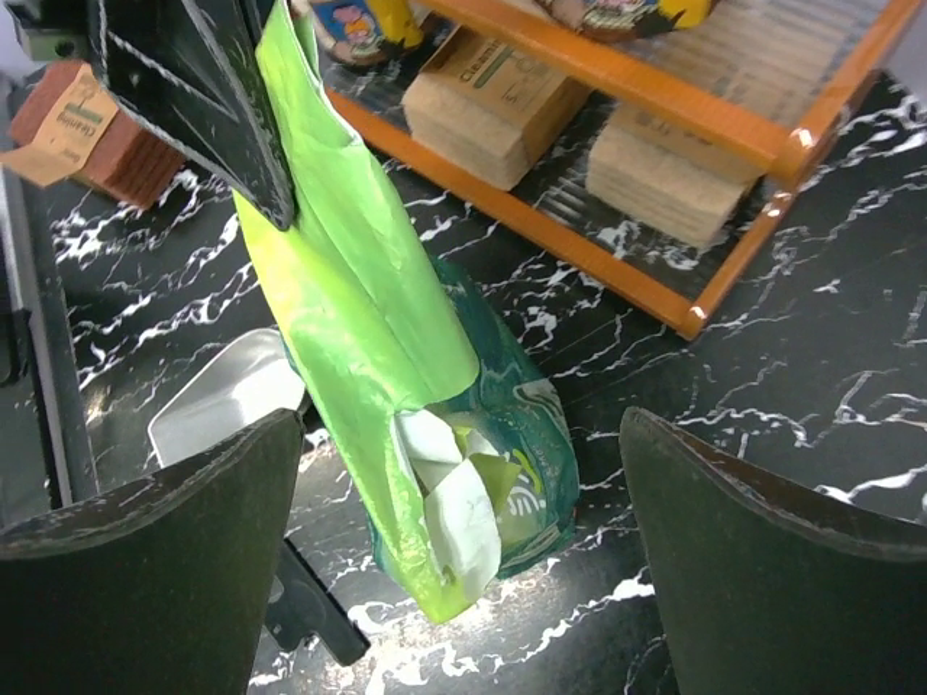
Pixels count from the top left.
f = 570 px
To push the orange rack at (787, 152) aside, should the gripper travel along the left or right part of the frame?
right
Say someone nudges the orange rack at (787, 152) straight away from the middle of the picture. Would it slide left or right?
right
